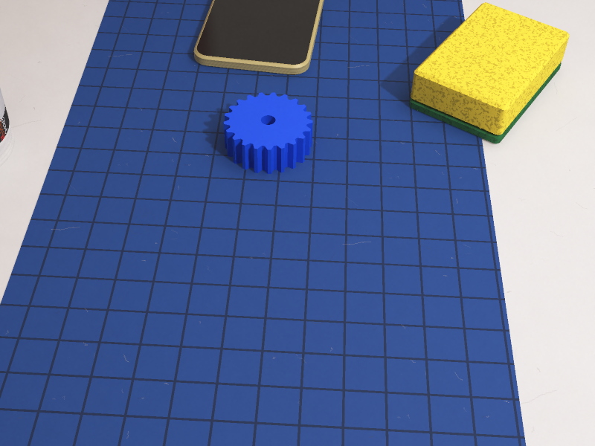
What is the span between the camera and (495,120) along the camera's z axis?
20.46 inches

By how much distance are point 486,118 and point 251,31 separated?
0.569ft

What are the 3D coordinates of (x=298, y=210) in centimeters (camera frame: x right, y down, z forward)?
(0.1, -0.7, 49.0)

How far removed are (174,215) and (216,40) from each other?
0.509 ft

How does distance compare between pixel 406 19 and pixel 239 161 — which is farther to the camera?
pixel 406 19

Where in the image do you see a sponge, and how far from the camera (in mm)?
(489, 71), 534 mm

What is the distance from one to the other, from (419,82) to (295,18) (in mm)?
117

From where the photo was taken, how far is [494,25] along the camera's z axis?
56.8 cm

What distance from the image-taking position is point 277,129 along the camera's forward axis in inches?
20.01

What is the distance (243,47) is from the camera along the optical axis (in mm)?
581

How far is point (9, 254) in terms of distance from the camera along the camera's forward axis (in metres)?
0.464

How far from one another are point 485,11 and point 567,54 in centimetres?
6.7

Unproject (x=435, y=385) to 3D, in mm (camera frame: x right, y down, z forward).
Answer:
(65, 76, 413)

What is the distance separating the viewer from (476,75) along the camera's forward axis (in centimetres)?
53.1

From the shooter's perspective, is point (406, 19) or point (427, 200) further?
point (406, 19)

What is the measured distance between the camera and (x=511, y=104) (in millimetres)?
515

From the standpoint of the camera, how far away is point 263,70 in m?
0.574

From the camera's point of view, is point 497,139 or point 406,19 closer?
point 497,139
